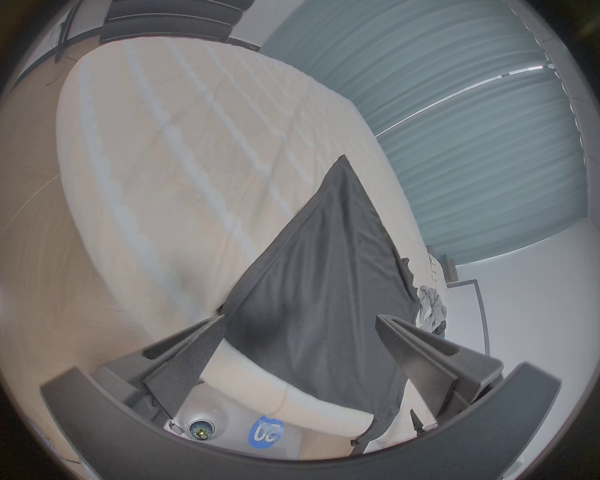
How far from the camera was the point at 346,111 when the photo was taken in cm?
65.8

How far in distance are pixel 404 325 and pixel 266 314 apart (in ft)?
0.388

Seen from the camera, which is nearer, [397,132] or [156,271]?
[156,271]

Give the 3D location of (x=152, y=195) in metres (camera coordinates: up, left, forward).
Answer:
(0.037, 0.122, 0.103)

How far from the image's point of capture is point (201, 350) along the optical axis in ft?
0.208

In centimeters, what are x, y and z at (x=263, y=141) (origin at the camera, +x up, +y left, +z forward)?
(13.7, 4.9, 20.2)

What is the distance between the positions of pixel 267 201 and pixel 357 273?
189 mm

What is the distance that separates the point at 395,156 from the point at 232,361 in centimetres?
172.1

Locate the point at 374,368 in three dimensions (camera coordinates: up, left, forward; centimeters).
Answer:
(-24.8, -14.5, 24.2)

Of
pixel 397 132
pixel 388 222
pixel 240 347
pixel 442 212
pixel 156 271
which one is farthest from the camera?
pixel 442 212

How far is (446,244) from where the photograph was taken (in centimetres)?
141.0

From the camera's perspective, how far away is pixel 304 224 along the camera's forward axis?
209 mm

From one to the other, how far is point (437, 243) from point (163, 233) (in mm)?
2150

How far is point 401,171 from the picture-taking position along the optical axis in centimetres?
129.8

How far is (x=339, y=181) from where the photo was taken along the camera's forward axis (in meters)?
0.310

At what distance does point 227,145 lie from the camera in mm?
162

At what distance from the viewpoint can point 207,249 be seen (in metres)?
0.127

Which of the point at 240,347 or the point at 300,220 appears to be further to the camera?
the point at 300,220

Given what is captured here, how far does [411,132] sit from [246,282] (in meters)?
1.679

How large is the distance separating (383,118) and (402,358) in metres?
1.684

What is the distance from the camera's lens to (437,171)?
3.626 feet

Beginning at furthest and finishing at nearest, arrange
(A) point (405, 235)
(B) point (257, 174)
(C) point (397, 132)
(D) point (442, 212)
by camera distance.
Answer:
(D) point (442, 212) > (C) point (397, 132) > (A) point (405, 235) > (B) point (257, 174)

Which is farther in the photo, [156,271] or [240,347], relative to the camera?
[240,347]
